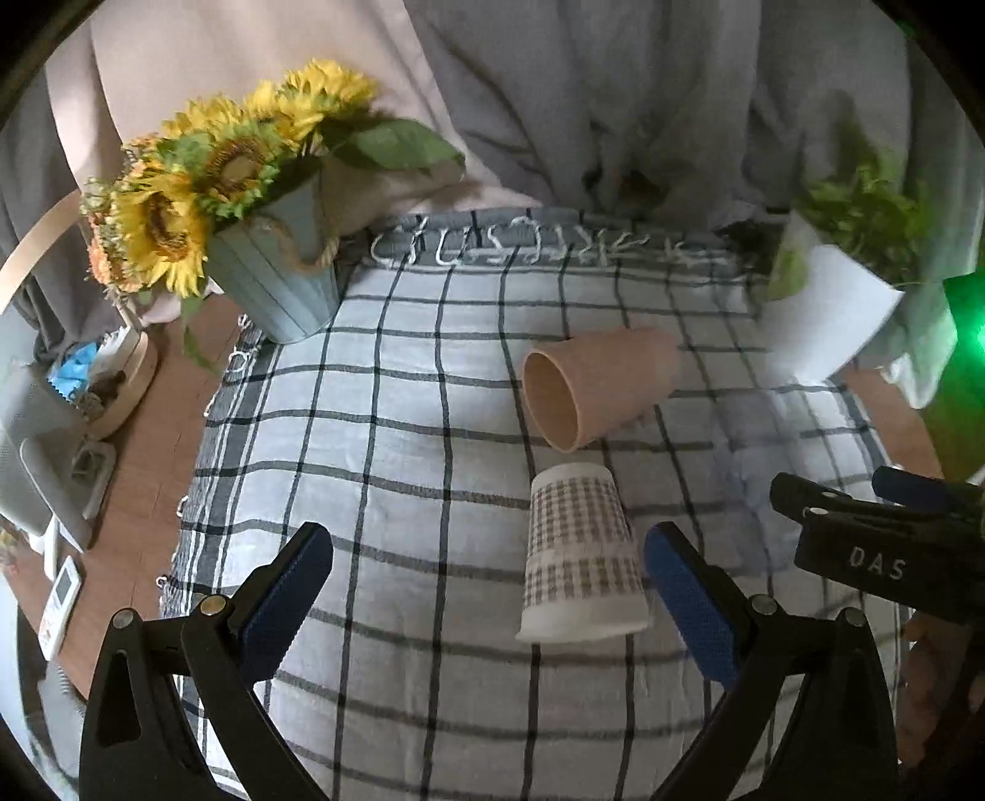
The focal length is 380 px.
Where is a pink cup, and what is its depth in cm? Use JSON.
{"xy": [590, 386], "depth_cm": 22.7}
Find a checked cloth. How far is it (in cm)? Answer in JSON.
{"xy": [394, 469], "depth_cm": 27.2}
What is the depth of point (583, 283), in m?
0.380
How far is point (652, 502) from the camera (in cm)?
24.5
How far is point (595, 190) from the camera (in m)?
0.356
